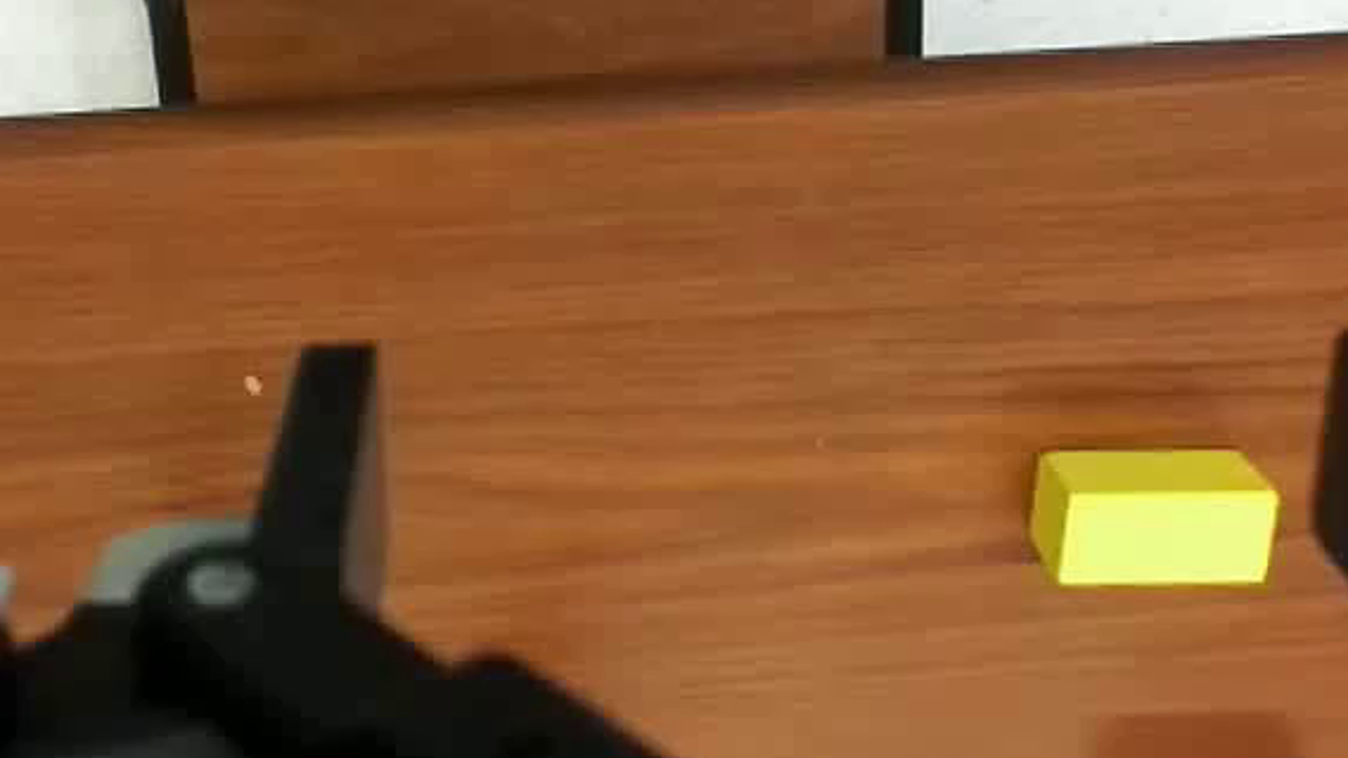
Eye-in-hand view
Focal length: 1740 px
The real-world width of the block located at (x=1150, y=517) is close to four centimetres.
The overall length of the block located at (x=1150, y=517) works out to seven centimetres.
